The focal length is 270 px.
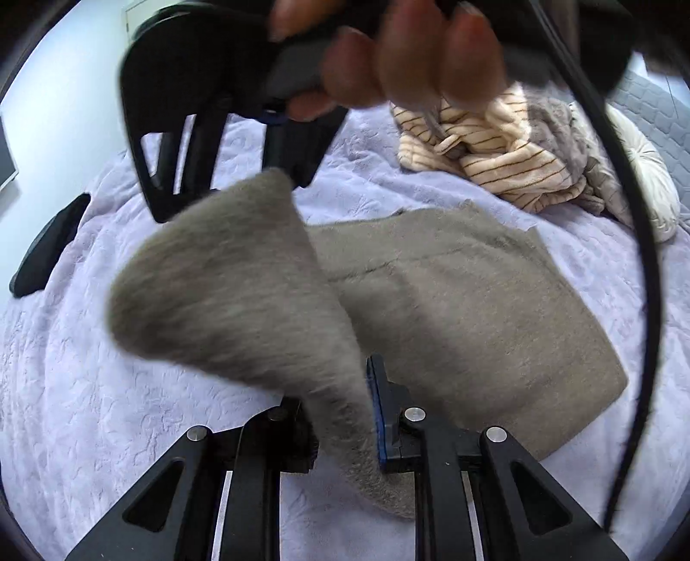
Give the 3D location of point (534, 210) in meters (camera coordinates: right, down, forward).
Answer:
(0.291, -0.129, 0.323)

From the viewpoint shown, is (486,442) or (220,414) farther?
(220,414)

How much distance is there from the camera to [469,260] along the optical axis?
24.6 cm

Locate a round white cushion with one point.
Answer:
(647, 173)

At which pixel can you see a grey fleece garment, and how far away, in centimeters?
(453, 302), 21.1 centimeters

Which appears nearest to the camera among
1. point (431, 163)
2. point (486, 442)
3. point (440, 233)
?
point (486, 442)

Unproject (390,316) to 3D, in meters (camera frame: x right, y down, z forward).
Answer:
(0.034, 0.018, 0.204)

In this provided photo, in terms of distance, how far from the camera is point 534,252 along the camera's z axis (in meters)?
0.246

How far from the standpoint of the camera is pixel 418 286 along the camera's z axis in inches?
8.78

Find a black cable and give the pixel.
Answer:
(652, 288)

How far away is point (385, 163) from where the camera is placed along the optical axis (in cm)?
39.0

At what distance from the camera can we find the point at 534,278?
227 mm

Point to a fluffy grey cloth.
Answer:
(556, 125)

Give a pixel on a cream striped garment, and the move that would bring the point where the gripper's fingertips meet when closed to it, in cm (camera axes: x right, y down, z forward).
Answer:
[487,147], offset (21.5, -25.7, 18.8)

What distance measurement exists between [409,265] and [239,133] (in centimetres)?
49.4

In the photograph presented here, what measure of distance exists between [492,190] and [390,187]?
0.153 m

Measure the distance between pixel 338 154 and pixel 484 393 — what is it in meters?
0.432

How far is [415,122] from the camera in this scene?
14.76 inches

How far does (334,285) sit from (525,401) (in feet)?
0.604

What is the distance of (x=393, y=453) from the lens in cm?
6.6

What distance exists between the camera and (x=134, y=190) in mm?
423

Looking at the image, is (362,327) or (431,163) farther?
(431,163)

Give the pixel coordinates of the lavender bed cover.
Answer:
(86, 389)
